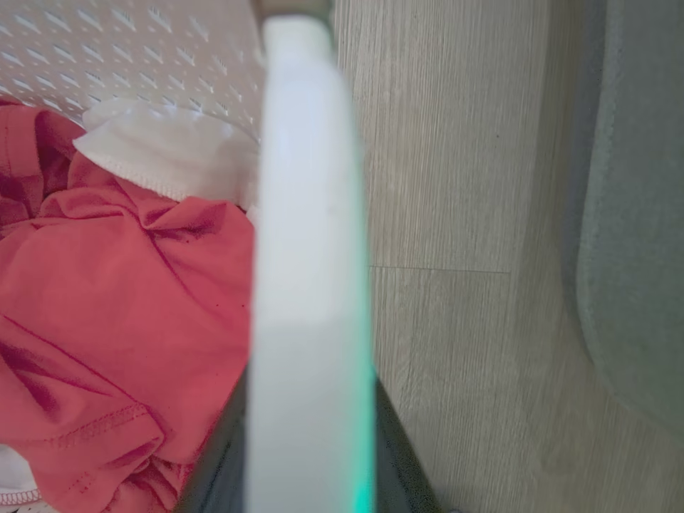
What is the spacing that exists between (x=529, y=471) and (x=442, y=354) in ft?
0.44

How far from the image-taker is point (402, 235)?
1.063 feet

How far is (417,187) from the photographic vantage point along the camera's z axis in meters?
0.32

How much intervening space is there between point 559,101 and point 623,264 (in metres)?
0.20

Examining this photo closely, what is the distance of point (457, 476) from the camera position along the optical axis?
1.097 feet

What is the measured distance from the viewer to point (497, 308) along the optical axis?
32.6 centimetres

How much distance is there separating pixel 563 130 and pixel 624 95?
0.528 feet

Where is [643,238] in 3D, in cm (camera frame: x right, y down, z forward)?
(12.7, -0.8, 15.9)

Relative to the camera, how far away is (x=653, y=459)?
369 millimetres

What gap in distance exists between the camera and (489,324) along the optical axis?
327 mm

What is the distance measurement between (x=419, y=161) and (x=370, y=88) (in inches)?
3.09

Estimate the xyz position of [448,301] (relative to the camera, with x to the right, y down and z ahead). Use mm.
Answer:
(94, 40, 326)

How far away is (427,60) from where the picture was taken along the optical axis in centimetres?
31.2

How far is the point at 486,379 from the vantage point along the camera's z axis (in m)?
0.33

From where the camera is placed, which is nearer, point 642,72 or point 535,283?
point 642,72

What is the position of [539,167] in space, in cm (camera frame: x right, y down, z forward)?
(16.6, -7.6, 31.4)

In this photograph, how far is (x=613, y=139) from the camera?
172mm

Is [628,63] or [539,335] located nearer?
[628,63]

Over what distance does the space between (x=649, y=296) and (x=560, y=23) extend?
26.3 centimetres

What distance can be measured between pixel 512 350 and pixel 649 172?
21.1 cm

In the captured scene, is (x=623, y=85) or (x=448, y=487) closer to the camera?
(x=623, y=85)
